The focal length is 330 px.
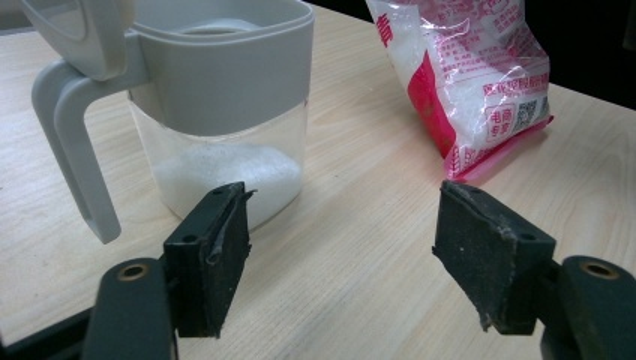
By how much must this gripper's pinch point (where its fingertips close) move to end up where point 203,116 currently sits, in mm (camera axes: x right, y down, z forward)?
(-52, -30, 7)

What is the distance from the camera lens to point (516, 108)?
0.231m

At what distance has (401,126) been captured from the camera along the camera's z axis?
0.275m

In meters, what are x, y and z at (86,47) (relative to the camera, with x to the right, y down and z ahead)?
(-0.063, -0.036, 0.088)

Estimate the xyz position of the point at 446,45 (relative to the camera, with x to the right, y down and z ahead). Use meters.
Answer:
(0.095, -0.098, 0.236)

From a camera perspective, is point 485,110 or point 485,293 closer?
point 485,293

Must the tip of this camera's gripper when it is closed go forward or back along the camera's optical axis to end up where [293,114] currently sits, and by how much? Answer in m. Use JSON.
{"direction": "forward", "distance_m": 0.036}

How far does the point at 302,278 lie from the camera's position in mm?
163

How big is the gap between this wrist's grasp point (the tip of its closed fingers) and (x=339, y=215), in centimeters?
8.5

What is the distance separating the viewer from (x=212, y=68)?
0.110 m

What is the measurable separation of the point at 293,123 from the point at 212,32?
0.068 meters

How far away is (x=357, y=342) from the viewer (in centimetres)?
14.1

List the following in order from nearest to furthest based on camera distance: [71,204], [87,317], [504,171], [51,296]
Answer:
[87,317], [51,296], [71,204], [504,171]

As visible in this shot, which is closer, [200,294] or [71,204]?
[200,294]

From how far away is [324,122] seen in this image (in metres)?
0.272

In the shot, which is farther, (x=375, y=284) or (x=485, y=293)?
(x=375, y=284)

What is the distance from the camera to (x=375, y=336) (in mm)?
144

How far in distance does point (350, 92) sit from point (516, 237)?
267mm

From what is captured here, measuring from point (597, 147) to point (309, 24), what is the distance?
0.924ft

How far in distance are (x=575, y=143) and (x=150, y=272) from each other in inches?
13.14

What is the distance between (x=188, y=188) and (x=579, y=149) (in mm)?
305

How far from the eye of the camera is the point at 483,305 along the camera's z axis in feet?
0.252

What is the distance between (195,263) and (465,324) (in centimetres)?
13.6

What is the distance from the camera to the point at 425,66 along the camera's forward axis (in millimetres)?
237

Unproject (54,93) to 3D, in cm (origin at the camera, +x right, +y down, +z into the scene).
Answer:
(-8.6, -2.8, 10.6)

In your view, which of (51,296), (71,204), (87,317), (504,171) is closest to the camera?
(87,317)

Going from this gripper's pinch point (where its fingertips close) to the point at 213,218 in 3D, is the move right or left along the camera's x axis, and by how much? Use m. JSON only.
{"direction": "left", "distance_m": 0.035}
